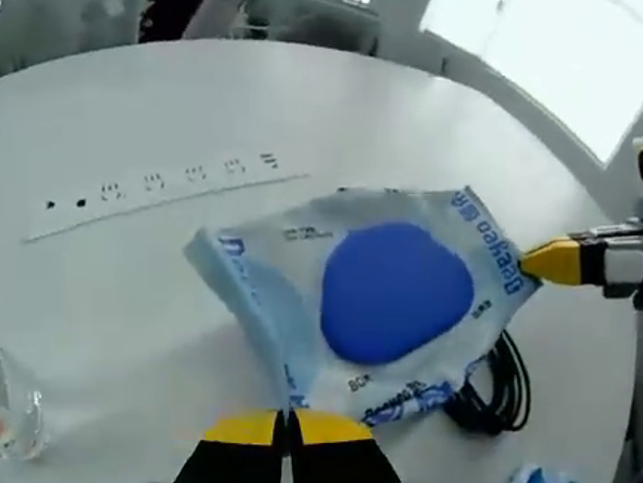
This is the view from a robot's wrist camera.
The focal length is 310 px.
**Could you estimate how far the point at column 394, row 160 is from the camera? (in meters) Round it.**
The camera is 0.42 metres from the point at column 394, row 160.

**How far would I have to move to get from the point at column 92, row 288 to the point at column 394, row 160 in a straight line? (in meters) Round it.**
Around 0.38 metres, point to point.

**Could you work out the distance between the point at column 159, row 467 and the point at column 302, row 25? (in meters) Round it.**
Somewhere around 1.47 metres.

